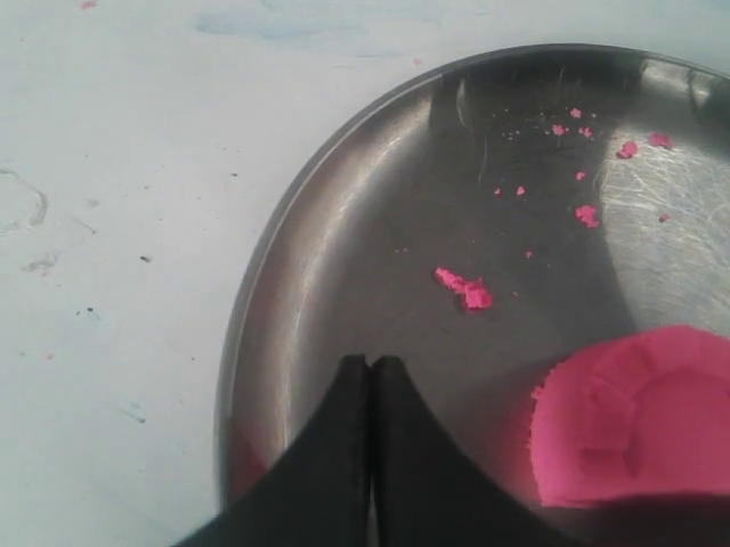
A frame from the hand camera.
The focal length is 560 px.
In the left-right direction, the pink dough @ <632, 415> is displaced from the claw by 0.061 m right.
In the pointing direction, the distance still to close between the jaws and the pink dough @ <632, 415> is 0.009 m.
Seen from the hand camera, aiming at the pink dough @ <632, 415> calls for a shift down.
